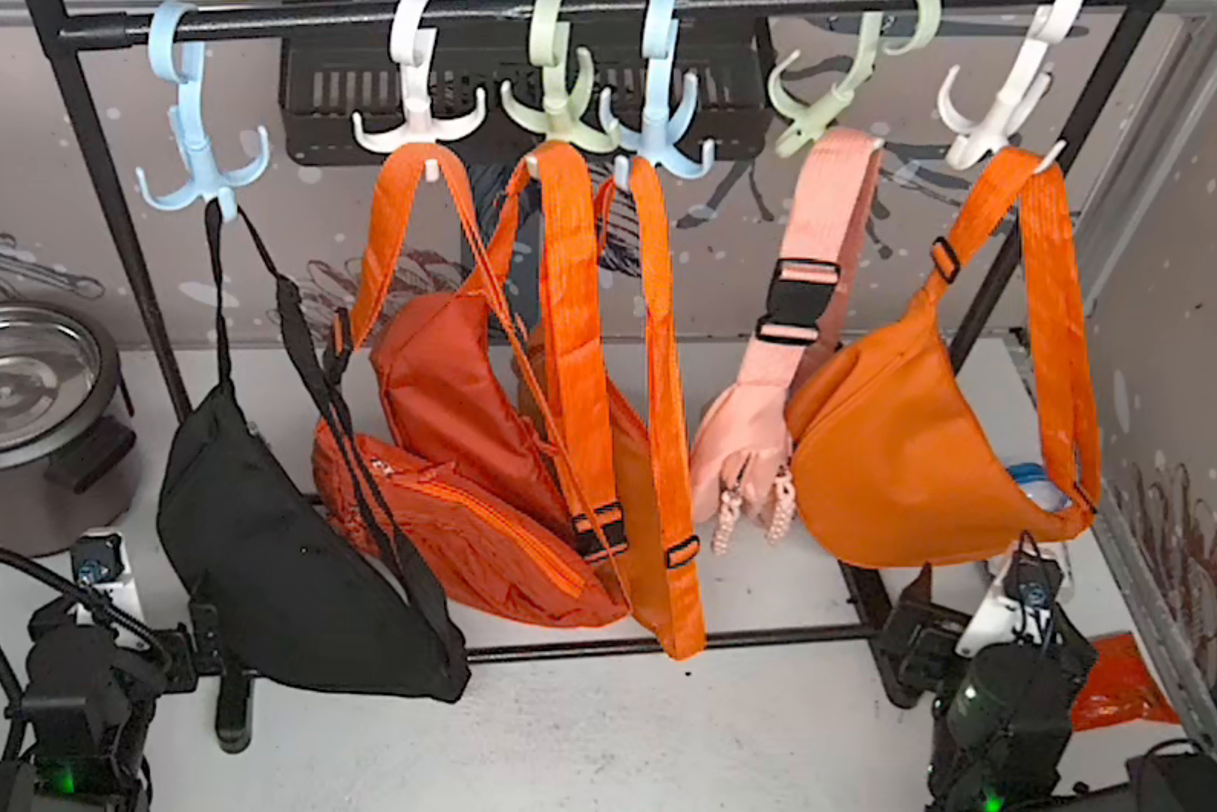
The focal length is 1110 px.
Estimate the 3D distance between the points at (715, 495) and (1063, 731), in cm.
27.9
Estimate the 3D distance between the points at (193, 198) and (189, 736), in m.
0.477
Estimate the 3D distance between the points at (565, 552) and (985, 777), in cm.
33.7
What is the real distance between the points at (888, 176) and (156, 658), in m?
0.849
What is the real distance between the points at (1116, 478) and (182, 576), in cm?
93.2
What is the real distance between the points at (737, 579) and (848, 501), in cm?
14.8
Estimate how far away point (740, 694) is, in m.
0.963
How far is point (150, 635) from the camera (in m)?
0.787
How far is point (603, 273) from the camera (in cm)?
122.3
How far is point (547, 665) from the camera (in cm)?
97.8
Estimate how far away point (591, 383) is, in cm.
81.8
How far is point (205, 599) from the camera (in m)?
0.853
